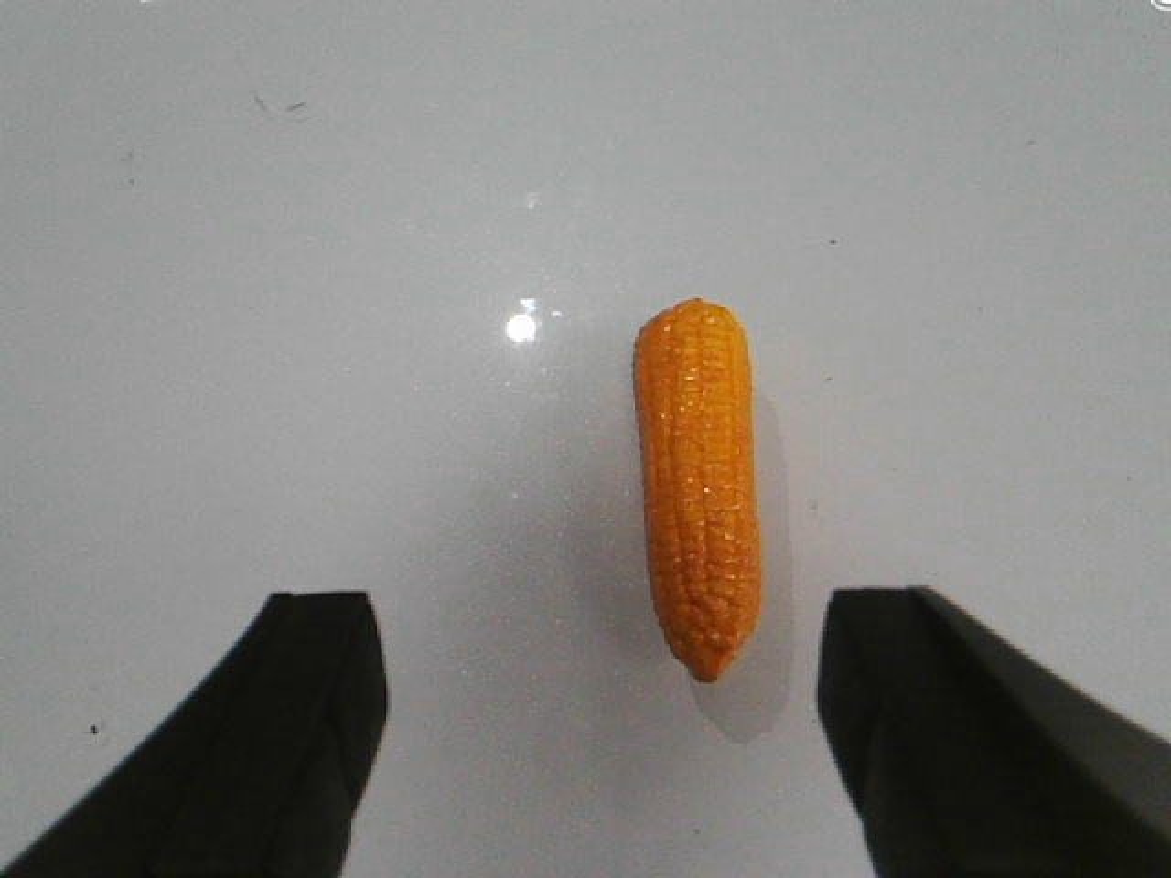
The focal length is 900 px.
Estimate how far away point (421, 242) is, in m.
0.419
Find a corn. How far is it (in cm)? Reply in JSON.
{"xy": [692, 374], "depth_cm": 31.6}
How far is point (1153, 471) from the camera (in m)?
0.323
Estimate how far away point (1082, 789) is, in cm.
7.4
